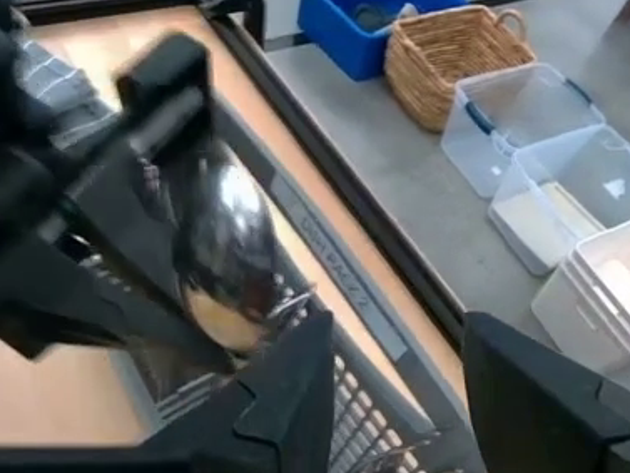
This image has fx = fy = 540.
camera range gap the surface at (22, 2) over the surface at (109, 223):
16.2 in
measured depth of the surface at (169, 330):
7.1 in
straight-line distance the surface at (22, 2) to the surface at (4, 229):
20.9 in
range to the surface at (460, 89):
66.0 in
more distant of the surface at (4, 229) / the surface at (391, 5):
The surface at (391, 5)
